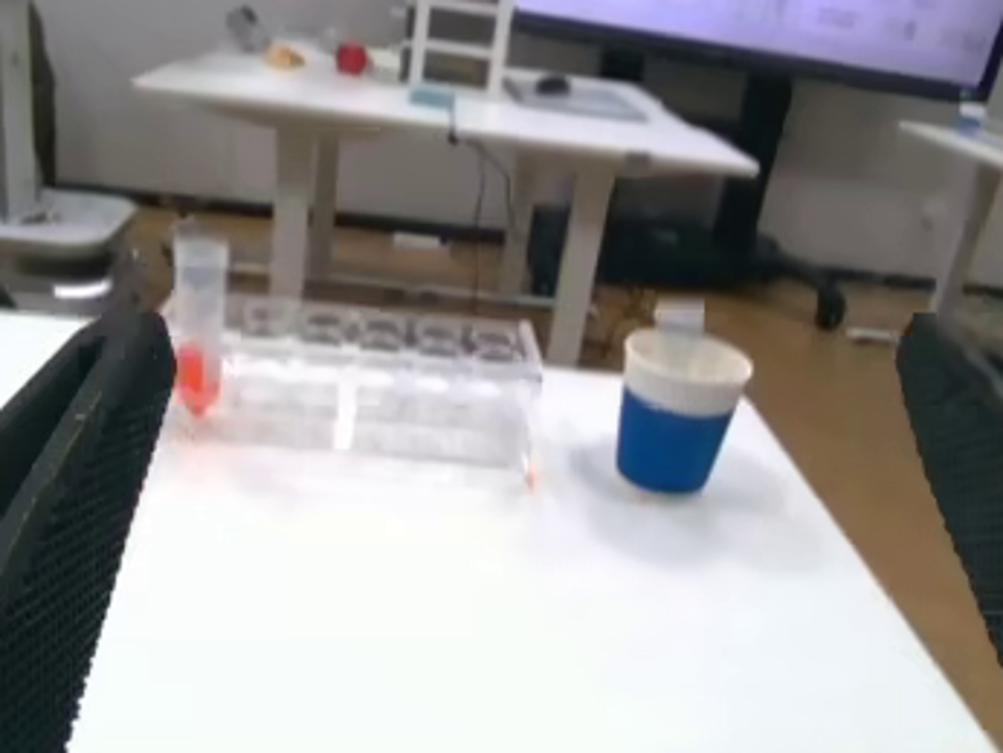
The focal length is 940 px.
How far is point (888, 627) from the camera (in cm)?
50.5
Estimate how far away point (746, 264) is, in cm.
339.5
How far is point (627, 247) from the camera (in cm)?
336.1
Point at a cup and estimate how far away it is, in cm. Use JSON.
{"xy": [688, 369], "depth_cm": 59.5}
